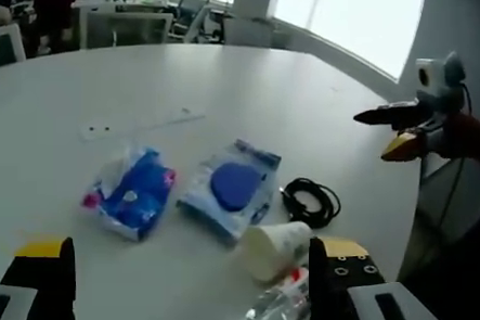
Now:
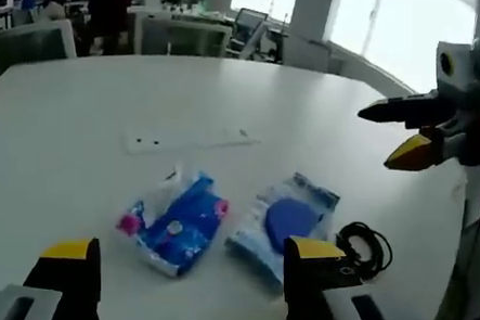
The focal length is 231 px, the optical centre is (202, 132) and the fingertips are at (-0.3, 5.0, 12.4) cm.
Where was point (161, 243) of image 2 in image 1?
[120, 210]
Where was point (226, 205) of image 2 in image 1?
[174, 173]
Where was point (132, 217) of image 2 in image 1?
[94, 195]
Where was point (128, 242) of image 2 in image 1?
[92, 214]
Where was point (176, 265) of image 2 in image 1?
[135, 228]
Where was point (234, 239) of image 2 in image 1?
[183, 200]
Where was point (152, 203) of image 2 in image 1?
[107, 178]
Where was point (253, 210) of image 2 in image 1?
[198, 175]
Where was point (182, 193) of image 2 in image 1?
[132, 166]
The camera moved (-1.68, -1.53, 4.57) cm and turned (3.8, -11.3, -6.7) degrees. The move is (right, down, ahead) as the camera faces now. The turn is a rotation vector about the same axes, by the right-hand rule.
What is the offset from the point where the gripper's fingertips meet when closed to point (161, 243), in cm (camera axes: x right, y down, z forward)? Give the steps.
In image 1: (120, 210)
Lens distortion: too large to triangulate
Depth by eye ≈ 23.5 cm
Right of the camera ≈ -4.6 cm
Down from the camera ≈ 12.4 cm
Offset = (right, down, depth) - fingertips = (-4.6, 12.4, 23.5) - (-0.3, 5.0, 12.4) = (-4.3, 7.4, 11.1) cm
If I closed now, would that point be between the fingertips? no
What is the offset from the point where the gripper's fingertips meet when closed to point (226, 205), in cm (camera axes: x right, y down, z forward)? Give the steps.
In image 1: (174, 173)
Lens distortion: too large to triangulate
Depth by eye ≈ 30.2 cm
Right of the camera ≈ 3.3 cm
Down from the camera ≈ 9.9 cm
Offset = (right, down, depth) - fingertips = (3.3, 9.9, 30.2) - (-0.3, 5.0, 12.4) = (3.6, 4.9, 17.8) cm
If I closed now, would that point be between the fingertips? no
